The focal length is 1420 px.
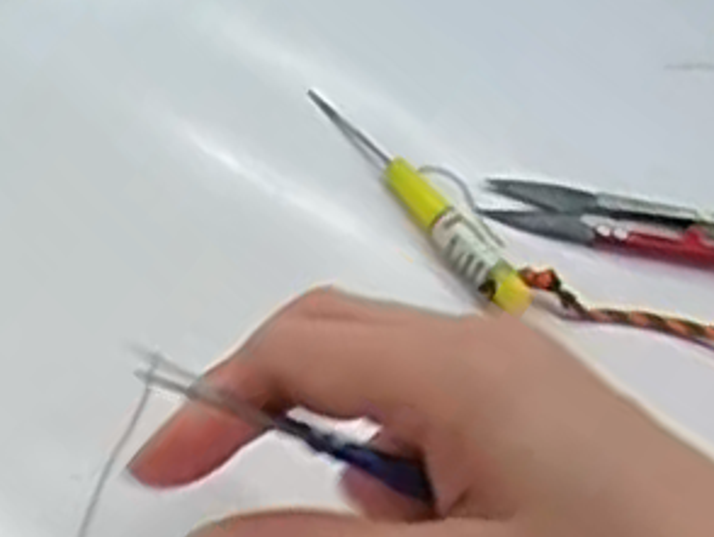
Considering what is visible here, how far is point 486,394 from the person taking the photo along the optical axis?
0.273 metres

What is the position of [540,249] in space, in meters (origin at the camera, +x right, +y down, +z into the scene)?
(0.056, -0.006, 0.442)

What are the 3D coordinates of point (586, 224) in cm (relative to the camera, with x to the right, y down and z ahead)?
(7.1, -1.4, 44.2)

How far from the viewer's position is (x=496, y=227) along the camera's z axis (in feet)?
1.456

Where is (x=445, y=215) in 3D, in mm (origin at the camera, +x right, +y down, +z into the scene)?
(26, -16, 428)

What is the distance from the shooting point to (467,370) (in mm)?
276

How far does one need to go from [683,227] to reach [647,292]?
0.082 ft

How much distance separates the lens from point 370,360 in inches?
11.11

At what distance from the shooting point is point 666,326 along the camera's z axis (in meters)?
0.422

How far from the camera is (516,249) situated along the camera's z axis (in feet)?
1.456

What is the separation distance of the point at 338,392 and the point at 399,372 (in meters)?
0.015

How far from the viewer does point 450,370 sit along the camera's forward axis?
276 millimetres

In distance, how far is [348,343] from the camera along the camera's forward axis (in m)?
0.286

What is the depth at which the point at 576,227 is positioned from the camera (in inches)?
17.39
